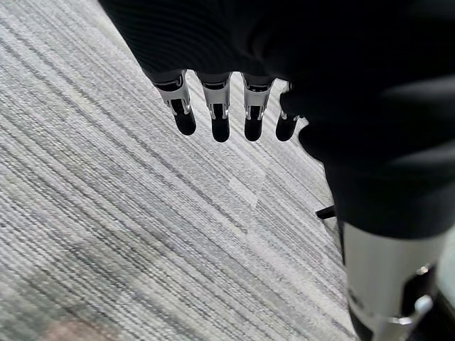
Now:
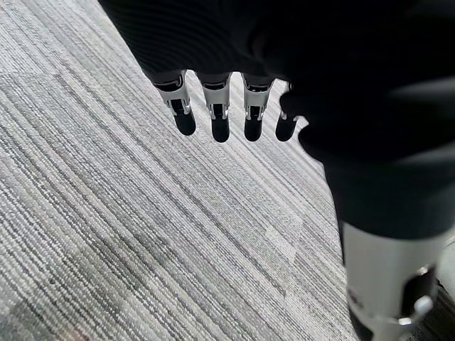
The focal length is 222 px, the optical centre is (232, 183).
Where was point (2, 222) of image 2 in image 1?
out of view
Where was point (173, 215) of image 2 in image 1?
[132, 165]
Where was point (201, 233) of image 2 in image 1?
[162, 182]
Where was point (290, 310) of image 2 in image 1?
[251, 244]
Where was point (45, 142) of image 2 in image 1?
out of view
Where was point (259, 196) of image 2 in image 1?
[221, 150]
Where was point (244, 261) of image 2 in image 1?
[207, 205]
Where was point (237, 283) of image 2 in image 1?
[200, 224]
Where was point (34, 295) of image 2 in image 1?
out of view
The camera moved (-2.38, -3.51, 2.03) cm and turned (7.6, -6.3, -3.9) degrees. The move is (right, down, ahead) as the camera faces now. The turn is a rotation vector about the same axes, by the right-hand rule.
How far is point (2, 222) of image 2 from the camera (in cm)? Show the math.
Same point in image 1: out of view, so can't triangulate
Estimated depth ≈ 19.2 cm
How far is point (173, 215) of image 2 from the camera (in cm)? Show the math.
Same point in image 1: (132, 165)
Lens distortion: small
With the camera's turn undone = (132, 165) rotated by (-7.6, 6.3, 3.9) degrees = (161, 189)
Parallax in y = 189 - 215 = -26 px
Pixels from centre = 189 - 183 = 6 px
Depth = (focal length × move down - pixels from centre × move ahead) / parallax = (222 × (-3.51) - 6 × 2.03) / (-26) = (-779.22 - 12.18) / (-26) = -791.4 / (-26) = 30.4 cm
